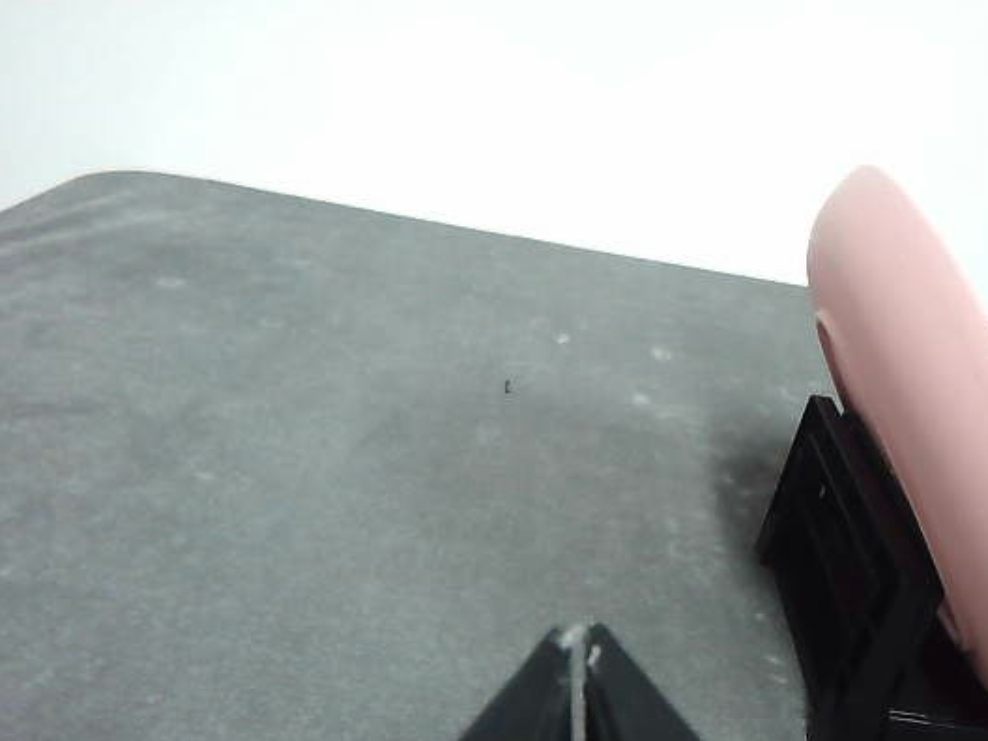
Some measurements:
<question>how far is the hand from the pink plate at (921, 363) at the finger tips
1) 0.279 meters 2) 0.131 meters</question>
<answer>2</answer>
